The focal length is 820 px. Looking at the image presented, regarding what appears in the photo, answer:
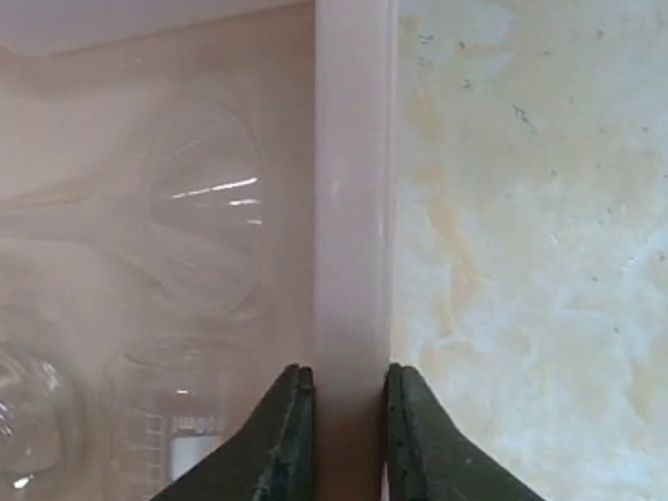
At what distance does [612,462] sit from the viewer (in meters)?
0.272

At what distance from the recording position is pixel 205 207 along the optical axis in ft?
0.931

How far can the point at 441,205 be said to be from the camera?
0.270 meters

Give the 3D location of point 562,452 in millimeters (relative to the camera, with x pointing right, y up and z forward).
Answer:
(78, -69, 274)

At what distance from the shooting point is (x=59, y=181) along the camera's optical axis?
29.0 centimetres

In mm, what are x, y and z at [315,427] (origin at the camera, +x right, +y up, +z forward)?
(-3, -29, 134)

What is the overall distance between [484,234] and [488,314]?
0.088ft

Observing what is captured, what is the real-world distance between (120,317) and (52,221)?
0.042 m

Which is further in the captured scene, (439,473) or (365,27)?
(365,27)

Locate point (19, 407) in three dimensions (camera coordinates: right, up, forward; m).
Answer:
(-0.114, -0.057, 0.297)

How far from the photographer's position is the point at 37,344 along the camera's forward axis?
299 millimetres

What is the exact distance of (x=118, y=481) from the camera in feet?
0.995

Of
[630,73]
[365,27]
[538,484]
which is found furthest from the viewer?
[538,484]

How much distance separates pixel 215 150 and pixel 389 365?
0.158 metres

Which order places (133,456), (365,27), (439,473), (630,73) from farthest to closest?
(133,456), (630,73), (365,27), (439,473)

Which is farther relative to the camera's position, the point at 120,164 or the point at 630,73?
the point at 120,164

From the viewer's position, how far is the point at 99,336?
296 mm

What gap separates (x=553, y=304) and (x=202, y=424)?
131 millimetres

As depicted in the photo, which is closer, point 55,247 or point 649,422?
point 649,422

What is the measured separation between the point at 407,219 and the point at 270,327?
6.1cm

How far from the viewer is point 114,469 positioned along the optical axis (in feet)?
0.994

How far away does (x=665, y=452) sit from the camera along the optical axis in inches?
10.56

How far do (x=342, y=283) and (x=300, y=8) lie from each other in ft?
0.531
